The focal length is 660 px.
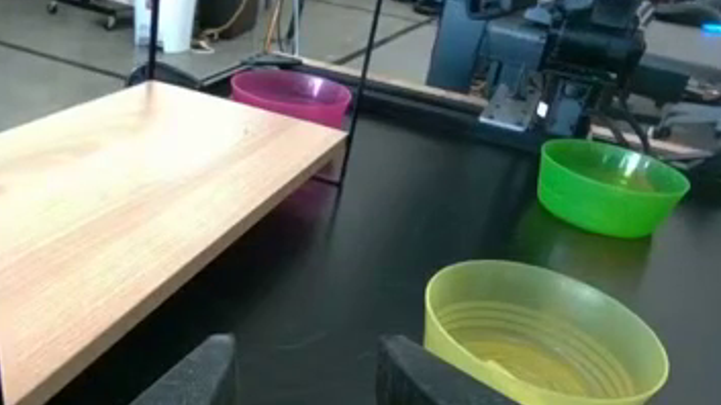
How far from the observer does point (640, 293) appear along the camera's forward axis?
0.506 m

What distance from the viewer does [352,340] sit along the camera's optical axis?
38.2 cm

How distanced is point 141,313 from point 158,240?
62 millimetres

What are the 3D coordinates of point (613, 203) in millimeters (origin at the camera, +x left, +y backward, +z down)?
(-200, -573, 2)

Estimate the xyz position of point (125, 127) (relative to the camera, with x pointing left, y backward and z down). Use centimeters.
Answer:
(18.0, -49.0, -5.8)

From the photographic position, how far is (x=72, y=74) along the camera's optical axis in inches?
124.94

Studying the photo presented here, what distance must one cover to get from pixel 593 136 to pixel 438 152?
6.84 inches

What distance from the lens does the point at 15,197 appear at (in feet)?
1.194

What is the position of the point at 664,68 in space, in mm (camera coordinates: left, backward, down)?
(-468, -1143, -207)

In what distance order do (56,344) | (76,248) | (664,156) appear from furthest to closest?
(664,156)
(76,248)
(56,344)

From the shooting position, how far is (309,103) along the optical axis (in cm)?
67.2

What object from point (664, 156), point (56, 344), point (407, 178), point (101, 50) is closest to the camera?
point (56, 344)

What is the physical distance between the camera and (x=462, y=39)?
3.786 feet

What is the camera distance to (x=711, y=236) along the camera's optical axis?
622mm

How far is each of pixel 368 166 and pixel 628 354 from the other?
0.315 meters

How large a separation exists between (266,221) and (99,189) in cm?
13.9

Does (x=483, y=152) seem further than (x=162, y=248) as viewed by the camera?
Yes

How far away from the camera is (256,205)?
0.414 m

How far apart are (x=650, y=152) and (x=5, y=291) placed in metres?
0.659

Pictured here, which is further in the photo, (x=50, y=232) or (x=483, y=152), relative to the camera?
(x=483, y=152)

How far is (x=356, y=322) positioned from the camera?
0.401m

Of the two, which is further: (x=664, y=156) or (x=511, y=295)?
(x=664, y=156)

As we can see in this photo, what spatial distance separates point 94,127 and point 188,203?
0.136 metres
